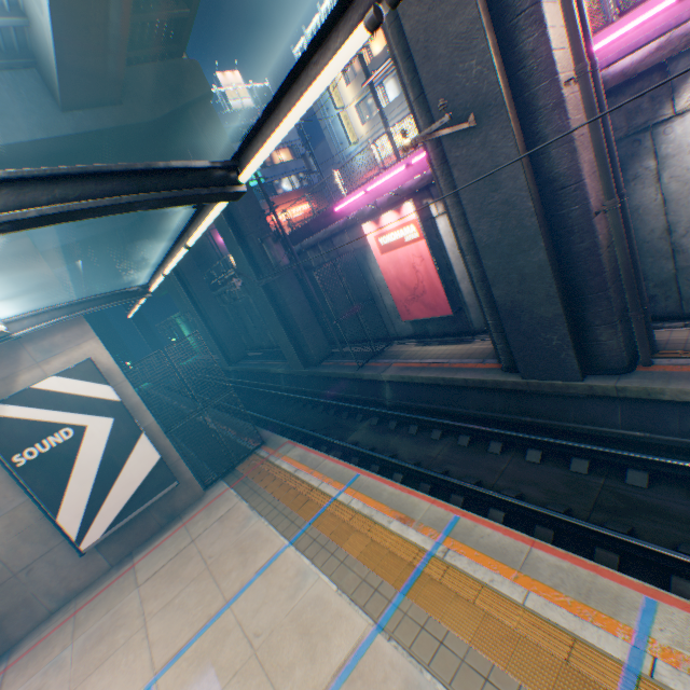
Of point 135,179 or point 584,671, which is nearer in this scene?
point 135,179

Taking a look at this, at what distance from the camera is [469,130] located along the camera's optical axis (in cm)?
745

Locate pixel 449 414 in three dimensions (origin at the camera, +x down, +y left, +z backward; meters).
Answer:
(2.43, -3.63, -12.03)

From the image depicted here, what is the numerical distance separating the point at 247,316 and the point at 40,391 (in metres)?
20.9

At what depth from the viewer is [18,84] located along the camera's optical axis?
11.9m

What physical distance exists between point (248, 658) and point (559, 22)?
12768 millimetres

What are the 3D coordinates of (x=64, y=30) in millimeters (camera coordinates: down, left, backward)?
(-8853, 7912, -9719)

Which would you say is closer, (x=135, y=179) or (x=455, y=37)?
(x=135, y=179)

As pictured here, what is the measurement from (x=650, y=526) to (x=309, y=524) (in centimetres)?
663

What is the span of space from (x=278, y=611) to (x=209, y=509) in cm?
513

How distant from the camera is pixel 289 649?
5633 mm

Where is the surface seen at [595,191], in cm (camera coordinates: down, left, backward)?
(-327, -534, -735)

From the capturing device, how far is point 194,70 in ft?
50.5

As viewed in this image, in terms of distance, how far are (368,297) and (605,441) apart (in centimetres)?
1100

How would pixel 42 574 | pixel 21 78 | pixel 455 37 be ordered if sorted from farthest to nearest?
pixel 21 78 → pixel 42 574 → pixel 455 37

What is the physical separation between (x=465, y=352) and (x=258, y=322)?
19.4 metres

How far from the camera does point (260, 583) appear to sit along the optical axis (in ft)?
23.4

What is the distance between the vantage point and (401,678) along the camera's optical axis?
4.63 m

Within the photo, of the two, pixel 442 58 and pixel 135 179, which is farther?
pixel 442 58

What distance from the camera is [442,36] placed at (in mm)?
6934

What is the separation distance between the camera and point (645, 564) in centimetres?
568

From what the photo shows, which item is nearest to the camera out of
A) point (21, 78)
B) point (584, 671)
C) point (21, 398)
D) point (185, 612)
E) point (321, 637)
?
point (584, 671)

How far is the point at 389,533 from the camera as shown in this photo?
688 centimetres
